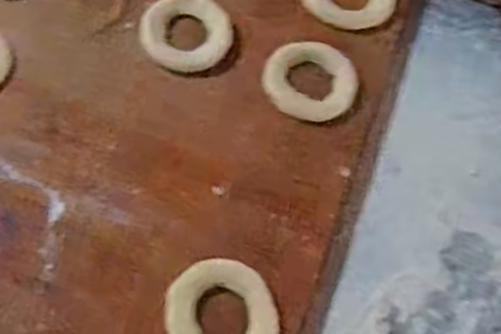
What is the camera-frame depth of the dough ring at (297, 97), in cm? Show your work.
Edges: (261, 81), (359, 82)
Physical span parallel to the image plane ≈ 8.4 cm
Span in the image = √((359 - 261)² + (82 - 81)²) = 98 px
Focal length ≈ 720 px
Depth = focal length × physical span / span in the image = 720 × 8.4 / 98 = 61.7 cm
